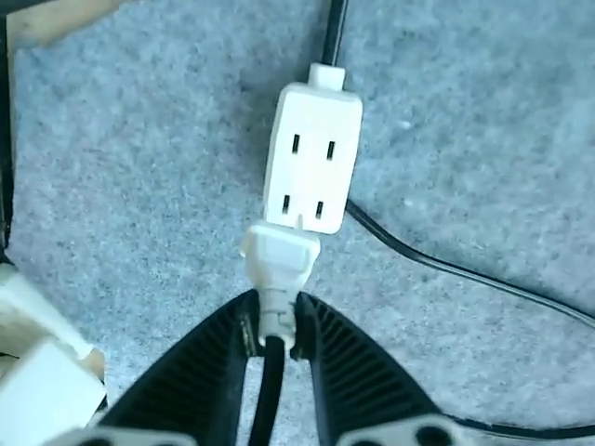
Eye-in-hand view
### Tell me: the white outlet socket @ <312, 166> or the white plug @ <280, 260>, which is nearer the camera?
white plug

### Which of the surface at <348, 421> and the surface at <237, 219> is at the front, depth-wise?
surface at <348, 421>

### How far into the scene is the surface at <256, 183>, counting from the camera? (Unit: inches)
6.6

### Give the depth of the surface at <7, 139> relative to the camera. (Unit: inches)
6.6

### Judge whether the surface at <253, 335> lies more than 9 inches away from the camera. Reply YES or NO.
NO

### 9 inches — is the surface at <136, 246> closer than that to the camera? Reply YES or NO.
YES

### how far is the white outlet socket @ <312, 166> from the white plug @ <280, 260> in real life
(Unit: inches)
1.6

